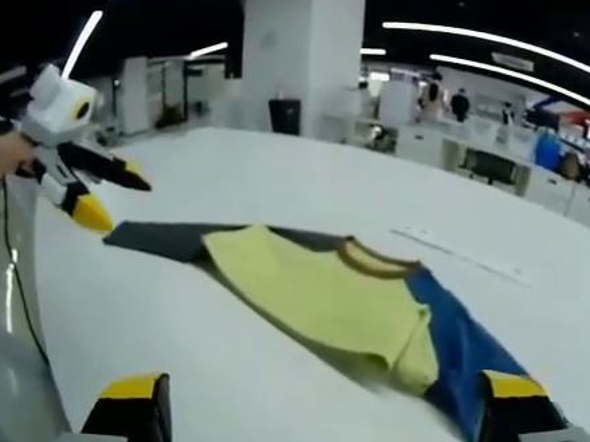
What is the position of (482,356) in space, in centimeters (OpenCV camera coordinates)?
(20.6, 14.7, 23.8)

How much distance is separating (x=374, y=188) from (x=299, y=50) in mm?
2528

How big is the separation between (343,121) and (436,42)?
4.56m

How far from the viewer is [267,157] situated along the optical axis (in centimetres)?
99.8

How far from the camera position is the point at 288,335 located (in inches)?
11.42

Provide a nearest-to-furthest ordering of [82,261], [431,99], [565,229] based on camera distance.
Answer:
[82,261] < [565,229] < [431,99]

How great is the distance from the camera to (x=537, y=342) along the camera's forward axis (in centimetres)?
24.4

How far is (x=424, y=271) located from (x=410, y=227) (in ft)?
0.55

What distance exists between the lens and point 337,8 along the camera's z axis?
253.8 cm

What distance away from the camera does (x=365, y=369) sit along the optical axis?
0.25 meters

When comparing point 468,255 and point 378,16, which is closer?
point 468,255

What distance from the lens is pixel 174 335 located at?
0.28 meters

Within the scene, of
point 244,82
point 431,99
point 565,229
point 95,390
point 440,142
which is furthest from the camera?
point 431,99

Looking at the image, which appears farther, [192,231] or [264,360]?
[192,231]

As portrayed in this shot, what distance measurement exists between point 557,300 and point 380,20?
5.63m

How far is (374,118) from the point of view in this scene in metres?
2.50

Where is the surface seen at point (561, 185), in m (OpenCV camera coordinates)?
(1.957, -0.345, 1.414)

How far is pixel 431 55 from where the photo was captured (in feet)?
19.54

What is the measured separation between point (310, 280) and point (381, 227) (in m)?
0.22

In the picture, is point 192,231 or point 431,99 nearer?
point 192,231

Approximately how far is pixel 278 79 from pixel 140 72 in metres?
5.21

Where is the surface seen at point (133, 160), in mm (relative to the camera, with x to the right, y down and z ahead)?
(-709, -282, 1085)

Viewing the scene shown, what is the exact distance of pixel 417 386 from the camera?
214mm
